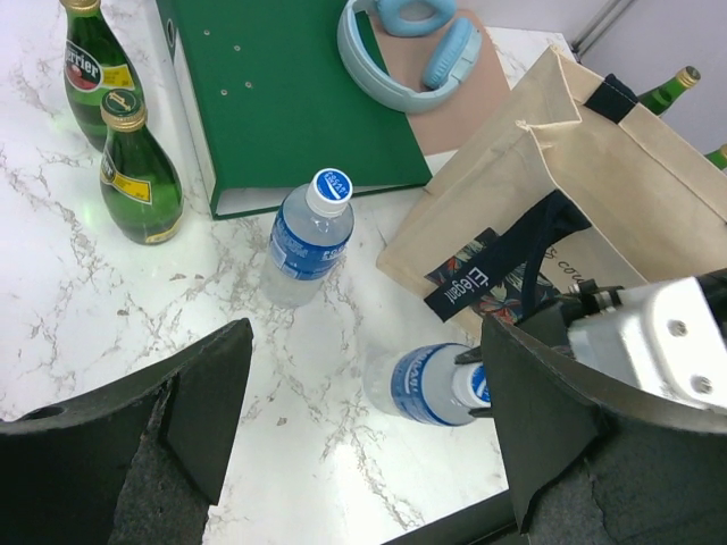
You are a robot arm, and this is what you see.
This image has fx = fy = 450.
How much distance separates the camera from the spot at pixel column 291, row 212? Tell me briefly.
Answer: The spot at pixel column 291, row 212 is at a depth of 13.5 in.
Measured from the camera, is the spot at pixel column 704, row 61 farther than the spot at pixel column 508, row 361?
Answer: yes
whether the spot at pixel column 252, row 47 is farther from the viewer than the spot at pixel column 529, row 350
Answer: yes
